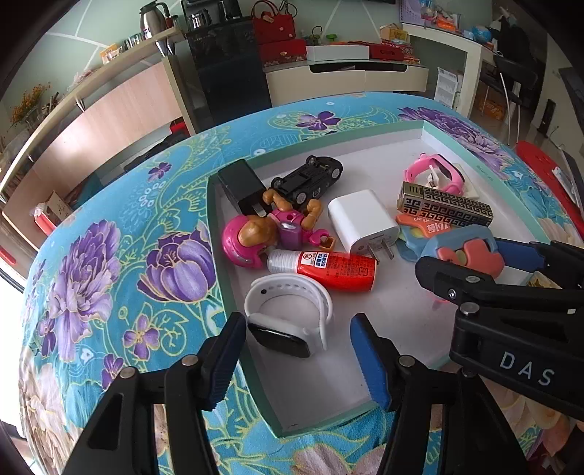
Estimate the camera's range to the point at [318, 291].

about 5.3 in

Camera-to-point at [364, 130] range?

about 8.9 in

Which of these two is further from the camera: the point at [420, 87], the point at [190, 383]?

the point at [420, 87]

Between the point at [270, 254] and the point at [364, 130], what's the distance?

about 7.5 in

